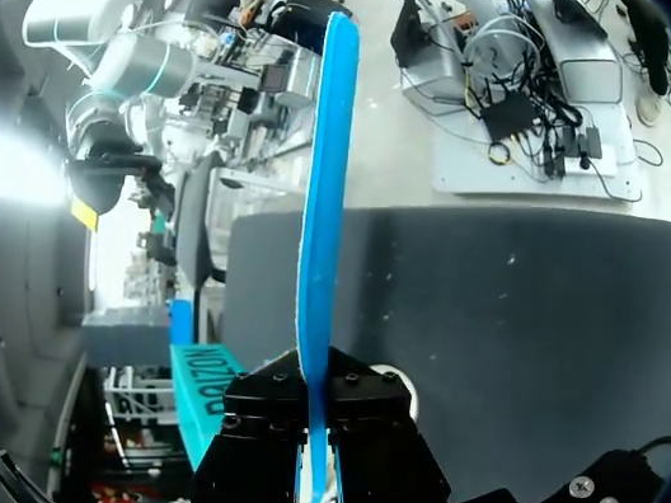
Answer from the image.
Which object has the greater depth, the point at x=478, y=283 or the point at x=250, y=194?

point at x=250, y=194

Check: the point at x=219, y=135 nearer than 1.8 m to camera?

no

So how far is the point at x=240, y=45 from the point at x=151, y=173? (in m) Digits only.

2.09

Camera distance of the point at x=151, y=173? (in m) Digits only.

0.27

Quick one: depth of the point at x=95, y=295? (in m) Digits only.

3.70

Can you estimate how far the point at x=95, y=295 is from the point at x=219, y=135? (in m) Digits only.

4.16

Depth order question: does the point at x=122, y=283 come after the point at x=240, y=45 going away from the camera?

yes

